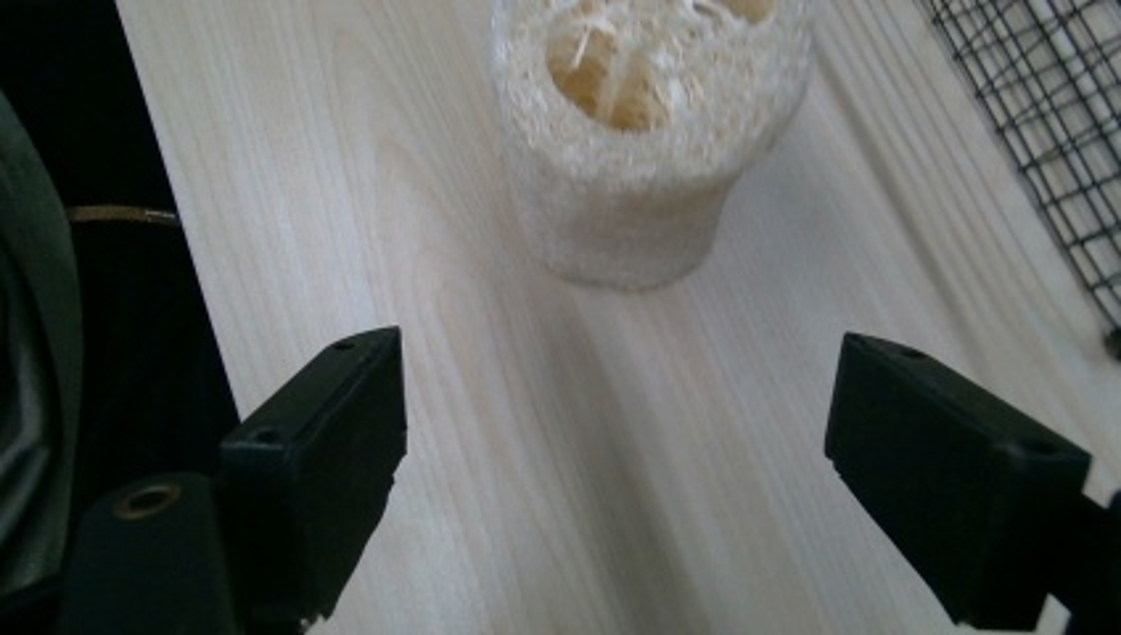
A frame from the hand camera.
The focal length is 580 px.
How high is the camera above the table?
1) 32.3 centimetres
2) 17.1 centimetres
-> 2
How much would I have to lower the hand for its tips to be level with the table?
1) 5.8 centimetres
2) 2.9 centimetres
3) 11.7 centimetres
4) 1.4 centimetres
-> 1
